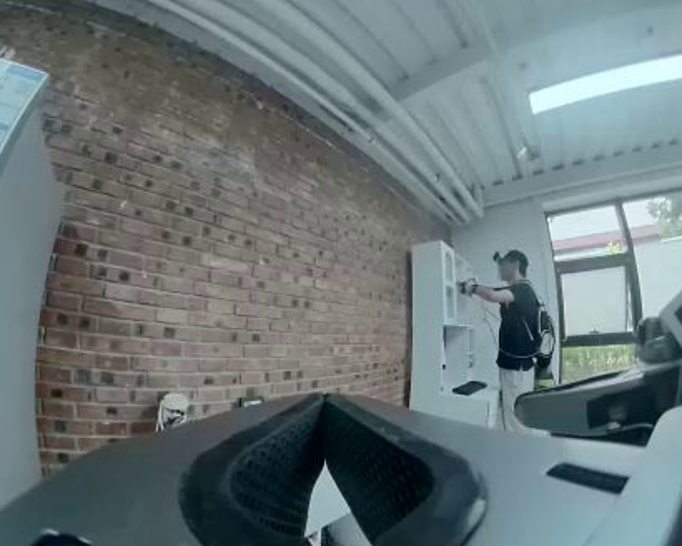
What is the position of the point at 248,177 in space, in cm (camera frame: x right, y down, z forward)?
(-42.1, -44.6, 107.0)

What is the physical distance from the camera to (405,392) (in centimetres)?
185.6

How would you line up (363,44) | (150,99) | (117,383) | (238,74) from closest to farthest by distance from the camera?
(117,383) < (150,99) < (238,74) < (363,44)

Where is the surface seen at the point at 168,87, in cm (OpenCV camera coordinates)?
(-72.8, -81.7, 79.5)

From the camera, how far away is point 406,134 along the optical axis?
1.812m

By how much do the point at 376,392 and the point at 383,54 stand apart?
7.313 ft

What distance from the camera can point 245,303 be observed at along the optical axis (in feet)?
3.258

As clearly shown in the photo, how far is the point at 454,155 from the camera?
2.323m

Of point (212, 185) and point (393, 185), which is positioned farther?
point (393, 185)

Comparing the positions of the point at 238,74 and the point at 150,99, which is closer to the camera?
the point at 150,99

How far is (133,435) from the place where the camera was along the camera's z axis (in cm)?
59.4

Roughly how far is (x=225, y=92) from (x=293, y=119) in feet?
1.422

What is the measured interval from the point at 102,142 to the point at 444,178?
8.232 ft

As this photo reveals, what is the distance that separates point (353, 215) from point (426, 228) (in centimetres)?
118.8

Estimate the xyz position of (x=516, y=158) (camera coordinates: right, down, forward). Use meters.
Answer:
(1.886, -1.204, 2.289)

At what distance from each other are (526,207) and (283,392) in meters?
3.112

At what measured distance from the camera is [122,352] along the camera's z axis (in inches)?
24.62

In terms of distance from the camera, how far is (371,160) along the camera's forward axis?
1894 mm

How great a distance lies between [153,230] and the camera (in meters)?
0.749

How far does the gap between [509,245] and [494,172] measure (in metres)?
0.841

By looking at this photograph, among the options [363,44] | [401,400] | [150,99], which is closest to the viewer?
[150,99]

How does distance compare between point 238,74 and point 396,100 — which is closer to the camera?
point 238,74

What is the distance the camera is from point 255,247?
1.061 metres
